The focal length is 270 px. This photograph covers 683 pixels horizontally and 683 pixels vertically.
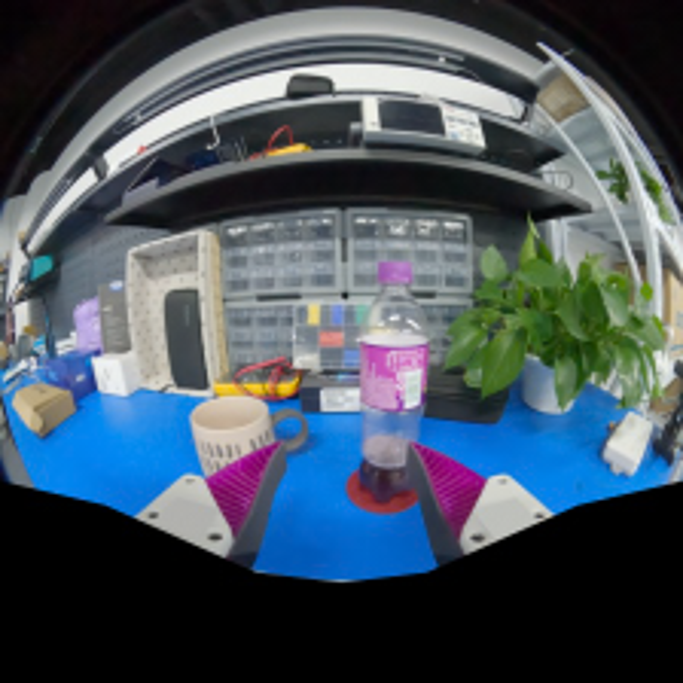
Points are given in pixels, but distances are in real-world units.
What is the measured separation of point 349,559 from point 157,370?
0.657m

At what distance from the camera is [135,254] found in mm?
469

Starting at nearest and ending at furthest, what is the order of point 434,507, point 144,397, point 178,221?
point 434,507 < point 144,397 < point 178,221

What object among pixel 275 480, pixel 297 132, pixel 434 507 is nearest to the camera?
pixel 434 507

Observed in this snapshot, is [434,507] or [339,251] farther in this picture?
[339,251]

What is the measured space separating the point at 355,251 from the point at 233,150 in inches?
16.92

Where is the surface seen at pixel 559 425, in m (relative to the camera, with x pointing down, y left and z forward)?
(0.148, -0.379, 0.327)

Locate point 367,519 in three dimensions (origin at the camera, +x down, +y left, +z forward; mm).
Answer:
(179, -25, 222)

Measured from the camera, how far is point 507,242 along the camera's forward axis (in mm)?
660

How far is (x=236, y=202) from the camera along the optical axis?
1.919 ft

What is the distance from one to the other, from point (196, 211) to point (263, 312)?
0.379 meters

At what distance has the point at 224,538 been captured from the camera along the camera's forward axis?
6.1 centimetres

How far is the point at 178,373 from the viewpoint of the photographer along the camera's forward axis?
0.510 m

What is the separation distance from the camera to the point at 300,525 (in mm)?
214

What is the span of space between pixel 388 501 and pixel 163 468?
29.6 centimetres

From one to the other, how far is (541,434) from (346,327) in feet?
1.330

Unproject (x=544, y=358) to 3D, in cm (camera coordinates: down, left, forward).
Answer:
(2.9, -32.7, 34.0)

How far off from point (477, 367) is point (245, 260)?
0.495m

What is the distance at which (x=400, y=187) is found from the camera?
53.3cm

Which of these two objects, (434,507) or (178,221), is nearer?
(434,507)

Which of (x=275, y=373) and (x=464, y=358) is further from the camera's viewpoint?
(x=275, y=373)

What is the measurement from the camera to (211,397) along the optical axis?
50.6cm

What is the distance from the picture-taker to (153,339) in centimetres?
57.1
